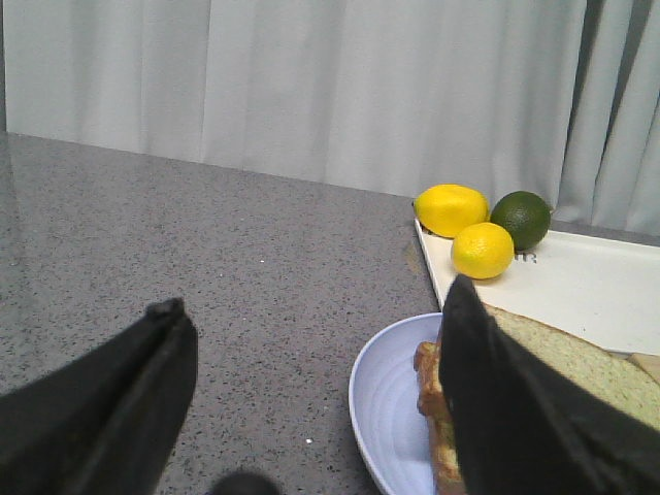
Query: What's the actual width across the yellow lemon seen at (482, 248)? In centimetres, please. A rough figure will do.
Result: 6cm
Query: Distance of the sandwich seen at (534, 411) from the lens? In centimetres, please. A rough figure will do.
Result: About 8cm.
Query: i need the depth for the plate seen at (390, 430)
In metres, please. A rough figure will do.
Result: Depth: 0.31m.
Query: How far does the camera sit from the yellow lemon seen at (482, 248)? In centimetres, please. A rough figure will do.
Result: Depth: 50cm.
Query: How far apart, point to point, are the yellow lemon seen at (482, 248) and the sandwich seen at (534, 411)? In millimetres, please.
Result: approx 439mm
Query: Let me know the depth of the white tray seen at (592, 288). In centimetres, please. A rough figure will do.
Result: I'd estimate 54cm.
